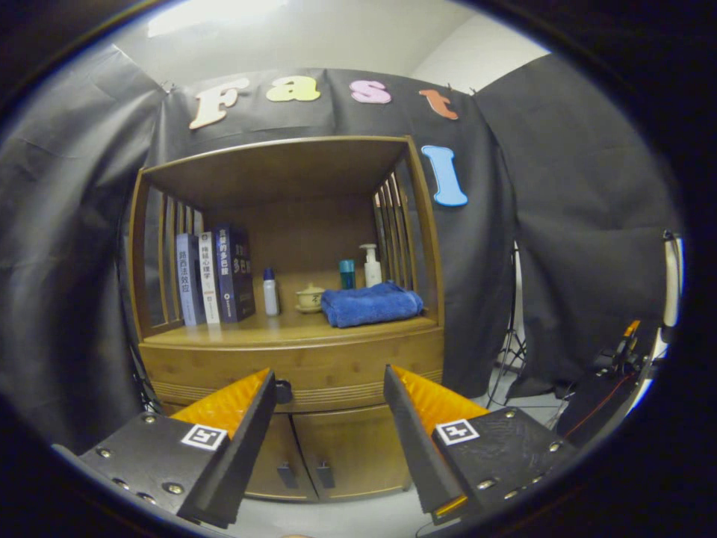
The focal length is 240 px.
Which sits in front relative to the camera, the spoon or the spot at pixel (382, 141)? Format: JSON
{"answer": null}
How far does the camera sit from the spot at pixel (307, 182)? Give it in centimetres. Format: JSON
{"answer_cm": 58.8}
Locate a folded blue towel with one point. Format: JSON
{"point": [372, 305]}
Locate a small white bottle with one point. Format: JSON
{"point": [270, 293]}
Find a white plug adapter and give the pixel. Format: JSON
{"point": null}
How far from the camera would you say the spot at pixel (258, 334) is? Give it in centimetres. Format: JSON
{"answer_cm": 39.6}
